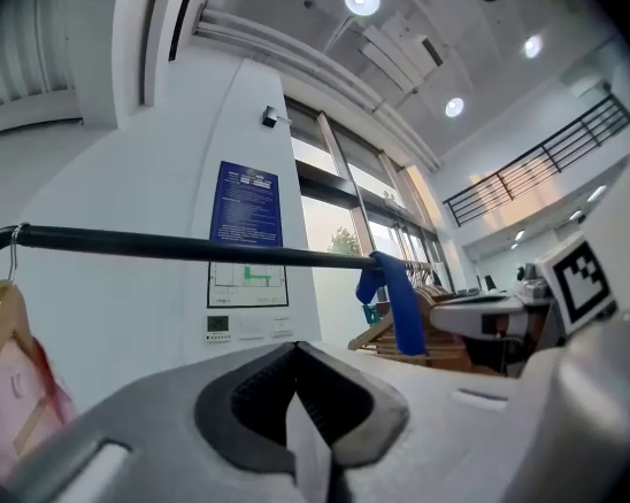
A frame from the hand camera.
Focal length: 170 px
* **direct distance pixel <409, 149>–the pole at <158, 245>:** 17.5 ft.
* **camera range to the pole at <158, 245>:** 0.4 ft.
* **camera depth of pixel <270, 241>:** 2.3 ft.
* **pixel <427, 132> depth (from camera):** 12.3 ft.
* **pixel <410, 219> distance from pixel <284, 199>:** 8.0 ft.
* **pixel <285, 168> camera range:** 3.1 ft.
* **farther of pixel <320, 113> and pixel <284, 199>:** Pixel <320, 113>.
